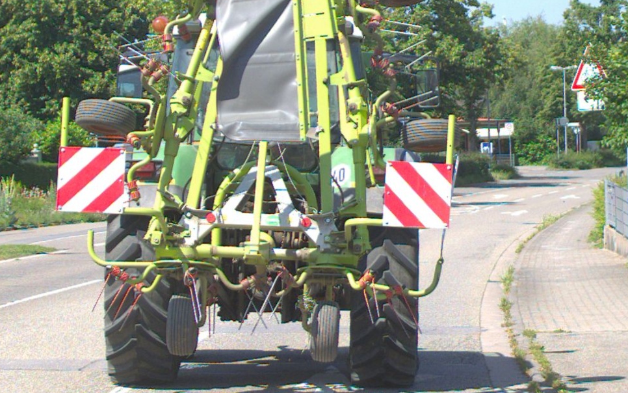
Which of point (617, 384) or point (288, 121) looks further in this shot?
point (617, 384)

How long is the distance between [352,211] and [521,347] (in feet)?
19.2

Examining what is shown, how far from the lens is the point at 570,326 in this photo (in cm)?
2292

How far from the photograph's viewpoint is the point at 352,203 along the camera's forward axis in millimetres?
15160

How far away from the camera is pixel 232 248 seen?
607 inches

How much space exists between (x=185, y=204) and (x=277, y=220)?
0.61 m

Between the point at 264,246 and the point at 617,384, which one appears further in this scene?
the point at 617,384

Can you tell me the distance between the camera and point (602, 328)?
74.0ft

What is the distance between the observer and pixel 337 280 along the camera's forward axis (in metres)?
14.3

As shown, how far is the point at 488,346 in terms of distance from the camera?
20.6 metres

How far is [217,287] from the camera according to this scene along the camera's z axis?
14.4 meters

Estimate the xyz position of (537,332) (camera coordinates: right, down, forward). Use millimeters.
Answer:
(2223, 1347, 22093)

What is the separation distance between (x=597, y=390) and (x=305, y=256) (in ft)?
7.67

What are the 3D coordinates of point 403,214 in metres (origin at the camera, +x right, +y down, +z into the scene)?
(0.53, 0.11, 13.23)

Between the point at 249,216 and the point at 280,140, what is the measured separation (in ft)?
2.89

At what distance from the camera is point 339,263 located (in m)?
14.4

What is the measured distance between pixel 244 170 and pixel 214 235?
1.92m

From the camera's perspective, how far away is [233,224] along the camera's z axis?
14.2 metres

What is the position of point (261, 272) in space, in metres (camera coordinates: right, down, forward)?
(-0.39, 0.55, 16.18)

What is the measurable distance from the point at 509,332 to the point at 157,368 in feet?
24.2
